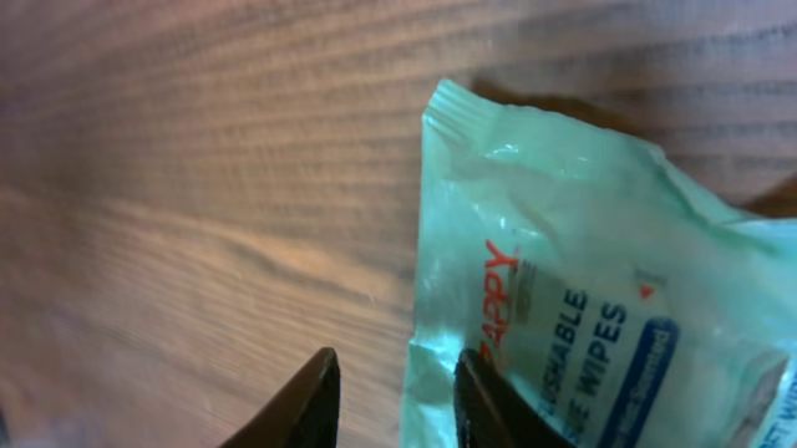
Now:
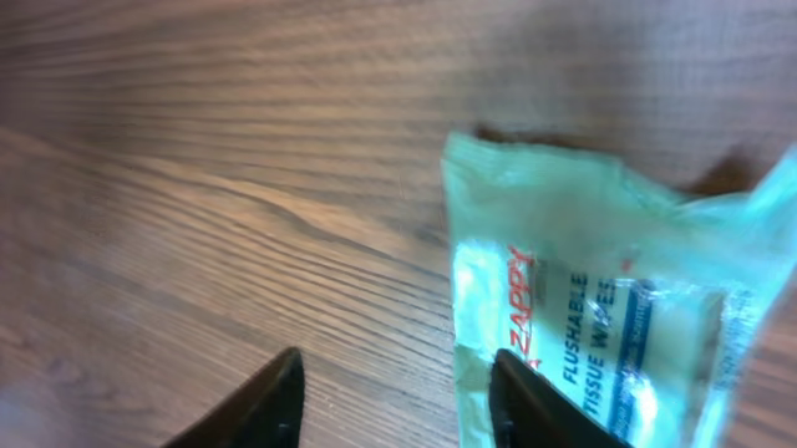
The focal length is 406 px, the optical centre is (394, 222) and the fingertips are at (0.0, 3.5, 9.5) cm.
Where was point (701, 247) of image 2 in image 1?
[761, 282]
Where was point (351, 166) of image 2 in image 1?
[315, 196]
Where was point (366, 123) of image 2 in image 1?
[327, 146]
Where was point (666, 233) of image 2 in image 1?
[713, 252]
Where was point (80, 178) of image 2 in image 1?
[55, 225]
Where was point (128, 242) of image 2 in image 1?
[105, 289]
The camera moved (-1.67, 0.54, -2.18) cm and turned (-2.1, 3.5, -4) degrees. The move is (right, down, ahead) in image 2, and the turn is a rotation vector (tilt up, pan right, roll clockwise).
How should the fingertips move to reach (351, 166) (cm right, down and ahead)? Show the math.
Match in image 1: (315, 196)
Lens distortion: small
Corrected for the turn = (315, 196) rotated by (2.1, -3.5, 4) degrees = (291, 174)
Shift in x = 291 - 351 = -60 px
Pixels from centre = 291 - 394 = -103 px
Depth = (focal length · move right - pixels from centre · move ahead) / shift = (406 · (-1.67) - (-103) · (-2.18)) / (-60) = (-678.02 - 224.54) / (-60) = -902.56 / (-60) = 15.0 cm
Right of the camera = (x - centre x) · depth / focal length = (351 - 394) · 15.0 / 406 = -1.6 cm
Down from the camera = (y - centre y) · depth / focal length = (166 - 222) · 15.0 / 406 = -2.1 cm
Offset = (right, down, depth) - fingertips = (-1.6, -2.1, 15.0) - (0.0, 3.5, 9.5) = (-1.6, -5.6, 5.5) cm
Would closing now pinch that exact spot? no
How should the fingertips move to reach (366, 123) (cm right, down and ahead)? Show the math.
Match in image 1: (327, 146)
Lens distortion: small
Corrected for the turn = (327, 146) rotated by (2.1, -3.5, 4) degrees = (307, 124)
Shift in x = 307 - 366 = -59 px
Pixels from centre = 307 - 394 = -87 px
Depth = (focal length · move right - pixels from centre · move ahead) / shift = (406 · (-1.67) - (-87) · (-2.18)) / (-59) = (-678.02 - 189.66) / (-59) = -867.68 / (-59) = 14.7 cm
Right of the camera = (x - centre x) · depth / focal length = (366 - 394) · 14.7 / 406 = -1.0 cm
Down from the camera = (y - centre y) · depth / focal length = (123 - 222) · 14.7 / 406 = -3.6 cm
Offset = (right, down, depth) - fingertips = (-1.0, -3.6, 14.7) - (0.0, 3.5, 9.5) = (-1.0, -7.1, 5.2) cm
Would closing now pinch that exact spot? no
